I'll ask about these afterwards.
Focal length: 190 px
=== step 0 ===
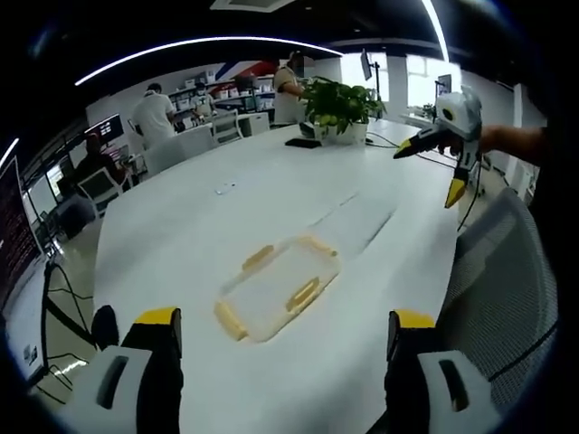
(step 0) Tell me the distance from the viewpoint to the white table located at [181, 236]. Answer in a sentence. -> The camera is 388 millimetres from the white table located at [181, 236].
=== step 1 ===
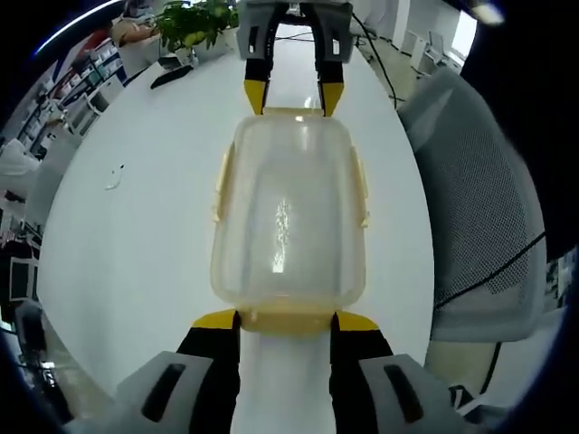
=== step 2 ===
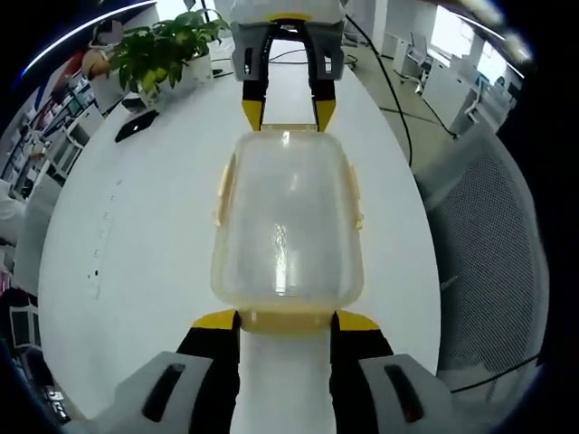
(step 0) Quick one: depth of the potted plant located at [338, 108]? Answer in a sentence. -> I'd say 705 millimetres.
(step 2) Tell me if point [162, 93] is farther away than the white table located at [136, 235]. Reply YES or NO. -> YES.
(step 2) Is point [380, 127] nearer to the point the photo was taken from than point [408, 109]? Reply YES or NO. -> YES.
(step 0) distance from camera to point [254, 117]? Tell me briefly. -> Roughly 3093 millimetres from the viewpoint.
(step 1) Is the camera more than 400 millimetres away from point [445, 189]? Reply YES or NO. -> NO.
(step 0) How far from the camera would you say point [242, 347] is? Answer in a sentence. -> The camera is 200 millimetres from point [242, 347].
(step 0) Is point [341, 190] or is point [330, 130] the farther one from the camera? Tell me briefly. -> Farther: point [330, 130]
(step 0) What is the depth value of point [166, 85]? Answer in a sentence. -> I'd estimate 3541 millimetres.
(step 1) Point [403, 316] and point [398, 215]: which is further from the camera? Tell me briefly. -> point [398, 215]
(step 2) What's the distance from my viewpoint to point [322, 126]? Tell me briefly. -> Roughly 185 millimetres.
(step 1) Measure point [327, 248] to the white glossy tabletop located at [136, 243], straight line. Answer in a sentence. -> It comes to 277 millimetres.
